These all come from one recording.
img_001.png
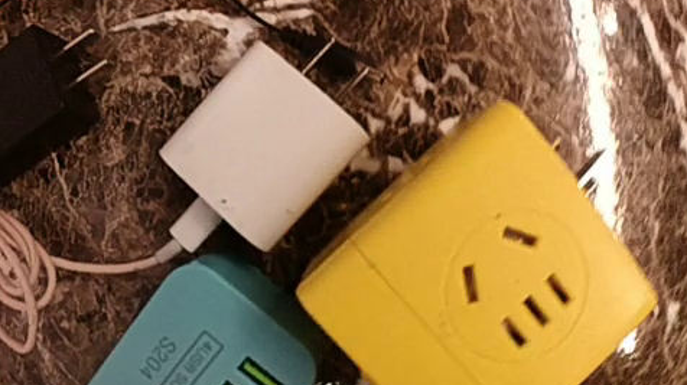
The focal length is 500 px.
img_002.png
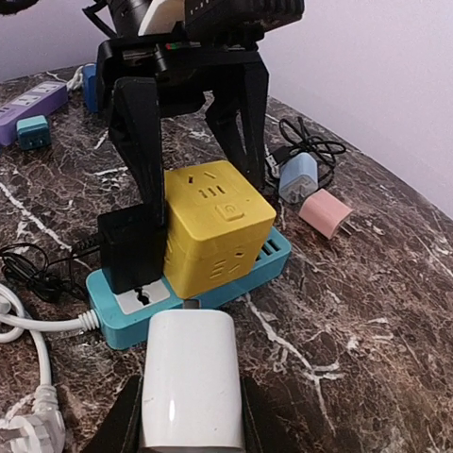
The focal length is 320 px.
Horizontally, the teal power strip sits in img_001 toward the left.
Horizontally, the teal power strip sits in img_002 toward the left.
